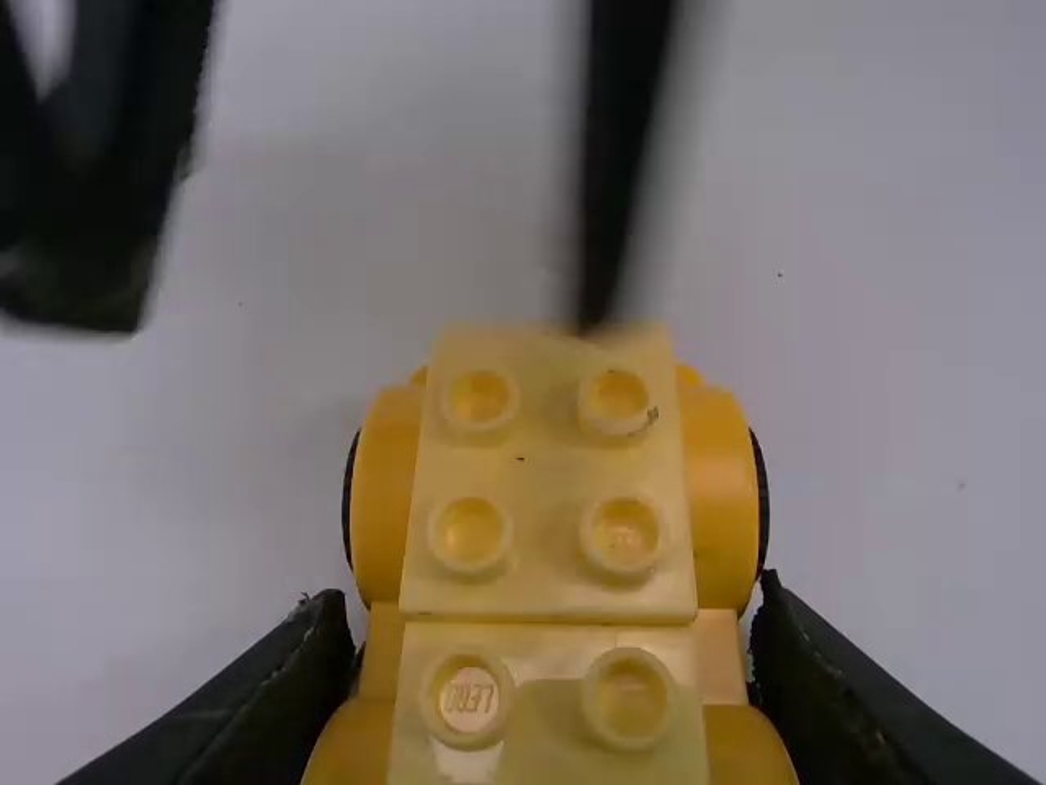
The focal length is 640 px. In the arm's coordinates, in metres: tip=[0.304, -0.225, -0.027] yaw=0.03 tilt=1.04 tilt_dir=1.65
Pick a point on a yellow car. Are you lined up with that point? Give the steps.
Yellow car: pixel (546, 473)
Going straight down, the gripper lands at: (540, 630)
Error right in the picture ≈ 0.004 m
Error up in the picture ≈ 0.010 m
Picture right, in the arm's axes = (cos(yaw), sin(yaw)) = (cos(0.03), sin(0.03)) = (1.000, 0.030)
Picture up, in the arm's axes = (-sin(yaw), cos(yaw)) = (-0.030, 1.000)
Move = error right × picture right + error up × picture up = 0.004 × (1.000, 0.030) + 0.010 × (-0.030, 1.000) = (0.004, 0.010) m
New position = tip + move = (0.304, -0.225) + (0.004, 0.010) = (0.308, -0.215) m
Distance to move = √(0.004² + 0.010²) = 0.011 m
Lined up (within 0.02 m)? 0.011 < 0.02, so yes
